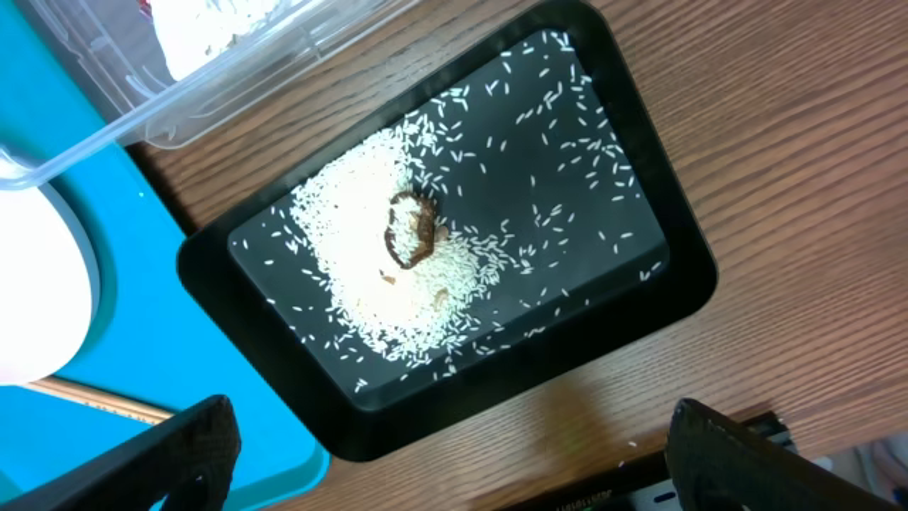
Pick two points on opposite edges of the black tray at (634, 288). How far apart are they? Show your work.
Real span ≈ 19.4 cm
Opposite edges: (375, 112), (509, 396)
Apparent span = √((509 - 375)² + (396 - 112)²) = 314 px
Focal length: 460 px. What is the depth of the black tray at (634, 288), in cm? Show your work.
Distance from the camera = focal length · real span / apparent span = 460 · 19.4 / 314 = 28.4 cm
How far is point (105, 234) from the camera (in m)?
0.306
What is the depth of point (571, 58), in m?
0.252
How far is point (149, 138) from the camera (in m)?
0.273
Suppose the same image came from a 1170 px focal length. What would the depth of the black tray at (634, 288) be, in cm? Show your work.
Distance from the camera = focal length · real span / apparent span = 1170 · 19.4 / 314 = 72.3 cm
